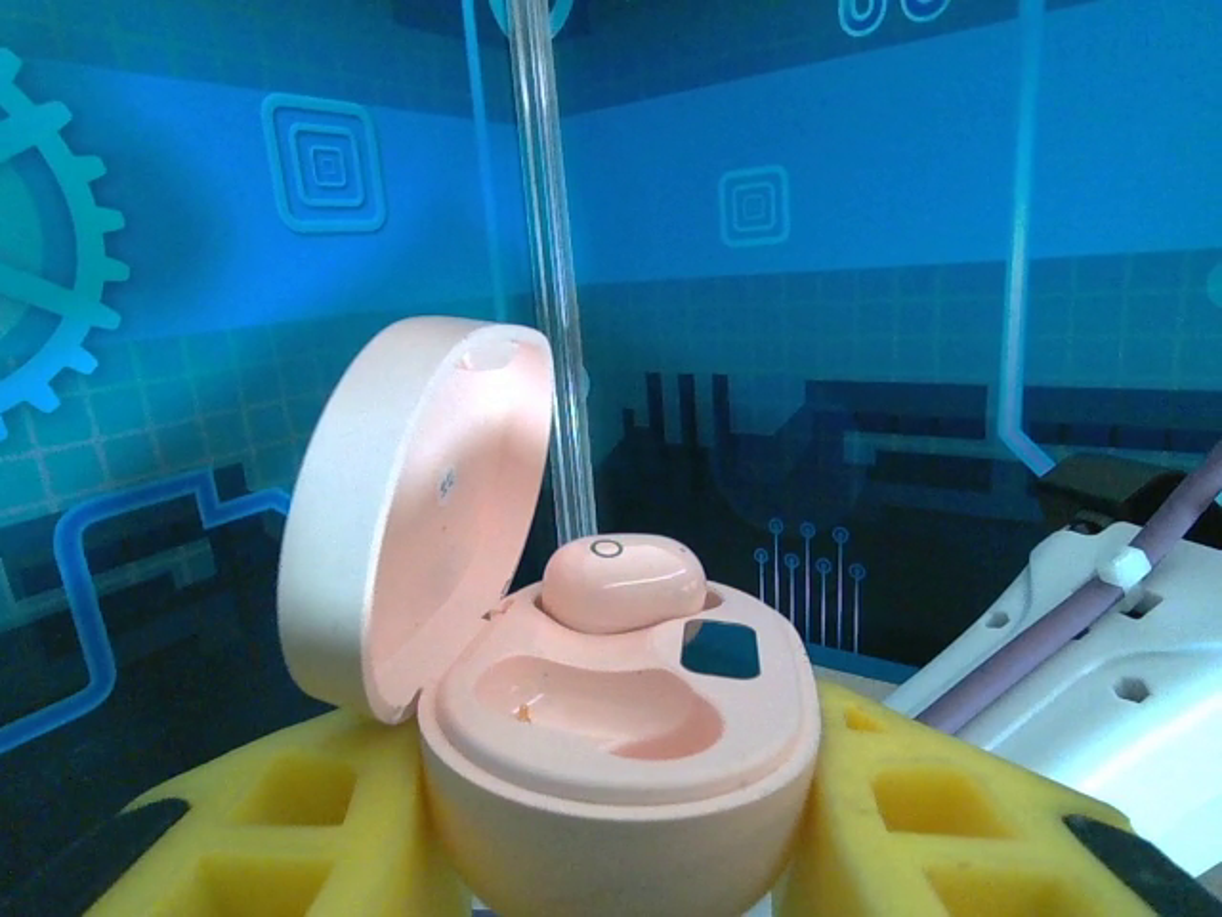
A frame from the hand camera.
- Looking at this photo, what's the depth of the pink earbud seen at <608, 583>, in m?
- Approximately 0.084 metres.
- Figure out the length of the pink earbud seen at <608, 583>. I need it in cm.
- Approximately 2.0 centimetres.
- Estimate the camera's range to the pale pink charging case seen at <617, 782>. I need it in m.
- Approximately 0.056 metres.
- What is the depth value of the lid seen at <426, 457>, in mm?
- Approximately 76 millimetres.
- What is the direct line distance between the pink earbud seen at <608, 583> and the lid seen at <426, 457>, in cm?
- Approximately 2.5 centimetres.
